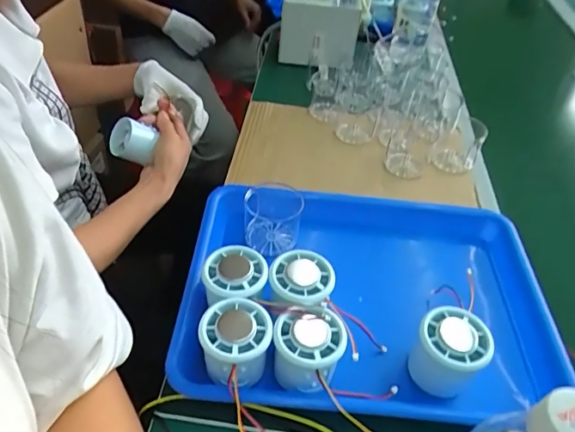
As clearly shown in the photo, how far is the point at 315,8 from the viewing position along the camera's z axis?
2.325 ft

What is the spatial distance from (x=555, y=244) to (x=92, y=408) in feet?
2.570

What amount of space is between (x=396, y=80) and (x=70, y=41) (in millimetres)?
757

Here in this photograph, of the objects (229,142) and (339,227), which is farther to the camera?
(229,142)

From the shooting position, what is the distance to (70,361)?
0.973 ft

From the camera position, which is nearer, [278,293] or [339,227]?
[278,293]

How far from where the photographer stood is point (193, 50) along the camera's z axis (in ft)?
3.847

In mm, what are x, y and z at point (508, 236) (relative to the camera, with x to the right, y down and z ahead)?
(241, 22, 541)

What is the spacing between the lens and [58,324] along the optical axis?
0.285 metres

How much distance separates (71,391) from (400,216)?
1.192ft

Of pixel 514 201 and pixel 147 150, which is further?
pixel 514 201

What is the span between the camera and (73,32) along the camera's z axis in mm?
1059

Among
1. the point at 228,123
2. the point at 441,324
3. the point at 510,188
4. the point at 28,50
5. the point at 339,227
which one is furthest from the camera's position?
the point at 228,123

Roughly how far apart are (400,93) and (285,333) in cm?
45.3

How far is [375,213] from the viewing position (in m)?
0.538

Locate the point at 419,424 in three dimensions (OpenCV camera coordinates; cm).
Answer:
(9.9, 15.7, 37.1)

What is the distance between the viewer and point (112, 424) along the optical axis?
0.332 m

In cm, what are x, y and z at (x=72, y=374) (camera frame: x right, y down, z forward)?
(-13.6, 10.1, 30.6)

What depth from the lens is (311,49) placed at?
2.613 ft

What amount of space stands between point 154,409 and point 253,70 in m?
0.929

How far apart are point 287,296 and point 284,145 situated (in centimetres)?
31.2

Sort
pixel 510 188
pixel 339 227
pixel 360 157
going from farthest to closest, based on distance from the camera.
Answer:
pixel 510 188
pixel 360 157
pixel 339 227

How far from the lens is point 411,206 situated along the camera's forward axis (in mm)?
528
